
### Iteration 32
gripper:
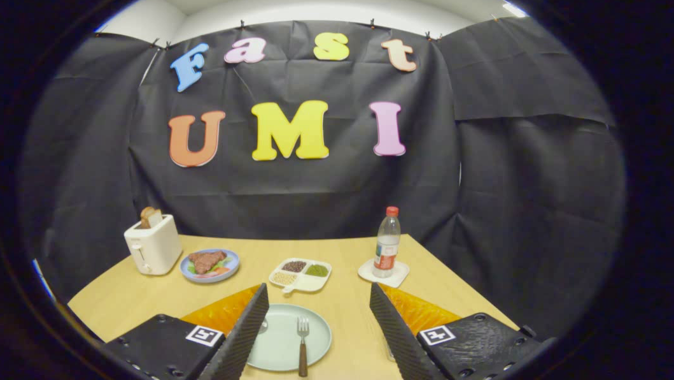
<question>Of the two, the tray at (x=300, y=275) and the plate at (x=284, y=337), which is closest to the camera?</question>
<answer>plate</answer>
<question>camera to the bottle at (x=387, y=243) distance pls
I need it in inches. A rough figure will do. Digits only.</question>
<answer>20</answer>
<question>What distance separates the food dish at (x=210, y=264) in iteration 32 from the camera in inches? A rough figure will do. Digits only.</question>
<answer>19</answer>
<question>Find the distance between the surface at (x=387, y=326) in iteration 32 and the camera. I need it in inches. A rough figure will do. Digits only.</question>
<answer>4</answer>

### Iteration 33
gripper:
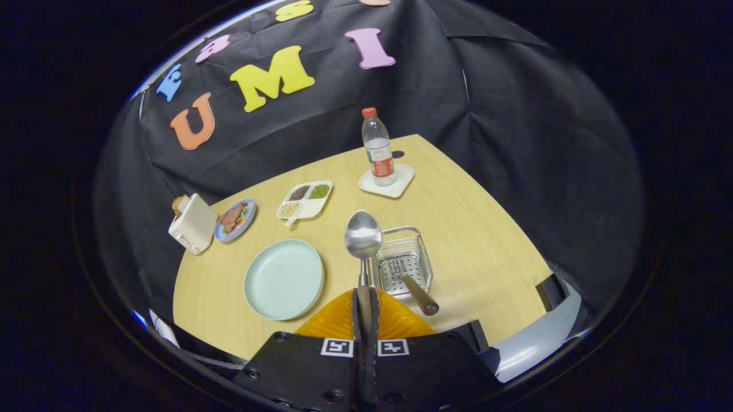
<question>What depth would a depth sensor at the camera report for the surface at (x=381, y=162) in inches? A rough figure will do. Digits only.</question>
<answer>16</answer>
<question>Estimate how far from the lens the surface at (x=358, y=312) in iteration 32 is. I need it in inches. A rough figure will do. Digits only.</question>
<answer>15</answer>
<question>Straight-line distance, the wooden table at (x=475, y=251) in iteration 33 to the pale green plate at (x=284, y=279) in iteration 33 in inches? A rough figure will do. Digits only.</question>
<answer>14</answer>
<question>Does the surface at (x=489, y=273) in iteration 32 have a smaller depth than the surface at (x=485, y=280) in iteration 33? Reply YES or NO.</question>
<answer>NO</answer>
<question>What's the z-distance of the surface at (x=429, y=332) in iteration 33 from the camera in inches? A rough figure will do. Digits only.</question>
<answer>3</answer>
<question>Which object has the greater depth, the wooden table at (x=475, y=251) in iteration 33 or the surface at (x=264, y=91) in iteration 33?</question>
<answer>surface at (x=264, y=91) in iteration 33</answer>
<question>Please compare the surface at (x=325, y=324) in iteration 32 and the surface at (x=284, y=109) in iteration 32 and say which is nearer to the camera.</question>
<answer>surface at (x=325, y=324) in iteration 32</answer>
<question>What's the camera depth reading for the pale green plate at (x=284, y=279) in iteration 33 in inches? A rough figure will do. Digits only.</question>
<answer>12</answer>
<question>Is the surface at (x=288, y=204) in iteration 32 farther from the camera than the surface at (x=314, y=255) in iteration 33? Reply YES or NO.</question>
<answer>YES</answer>
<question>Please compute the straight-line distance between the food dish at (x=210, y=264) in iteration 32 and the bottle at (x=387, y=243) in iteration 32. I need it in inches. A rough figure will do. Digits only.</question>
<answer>20</answer>
